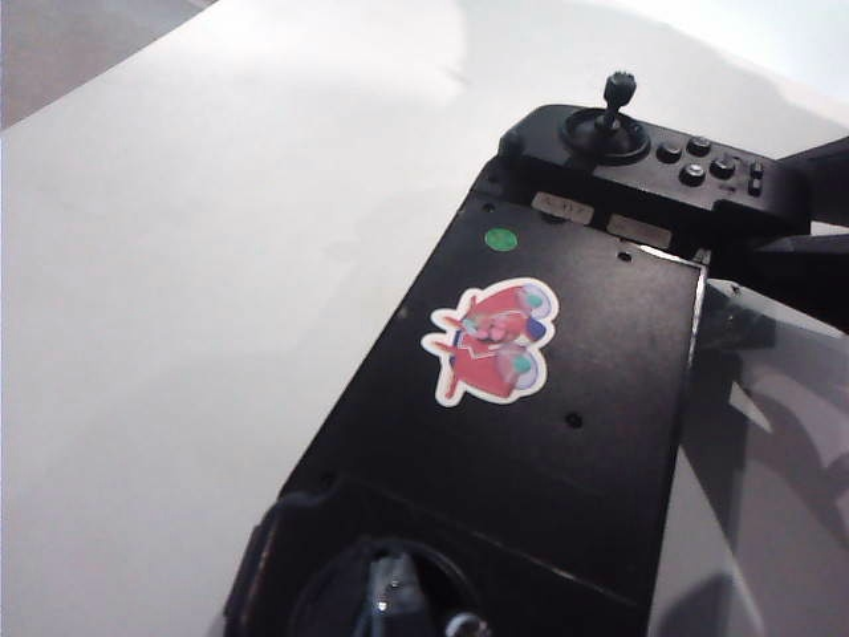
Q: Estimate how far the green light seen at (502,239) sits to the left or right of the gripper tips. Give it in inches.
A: Right: 1.1 inches.
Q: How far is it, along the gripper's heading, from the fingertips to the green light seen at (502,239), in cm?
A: Approximately 11.3 centimetres.
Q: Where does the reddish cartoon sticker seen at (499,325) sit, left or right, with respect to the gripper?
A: Right.
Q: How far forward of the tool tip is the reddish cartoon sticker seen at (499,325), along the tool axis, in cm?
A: Approximately 8.1 centimetres.
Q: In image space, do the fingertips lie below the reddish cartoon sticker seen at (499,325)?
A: Yes.
